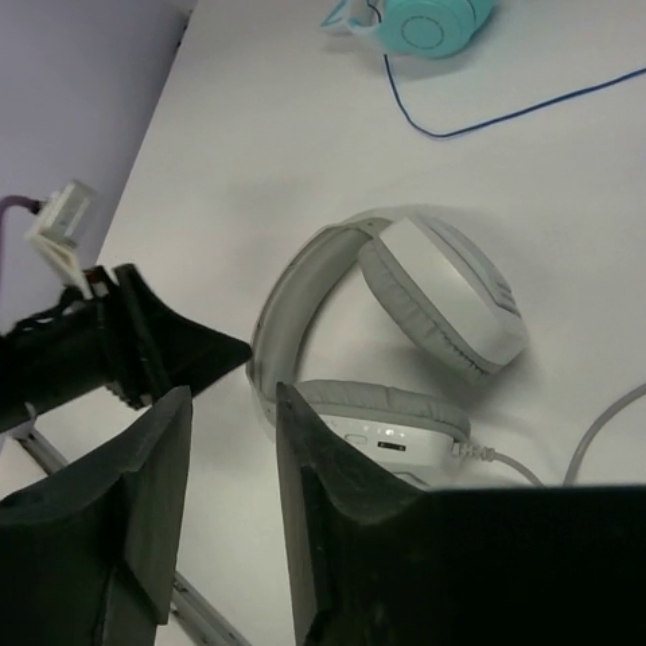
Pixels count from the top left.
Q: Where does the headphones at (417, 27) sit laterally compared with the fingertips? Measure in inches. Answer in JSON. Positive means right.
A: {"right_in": 5.2}
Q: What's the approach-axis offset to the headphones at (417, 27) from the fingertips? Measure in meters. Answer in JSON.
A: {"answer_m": 0.347}
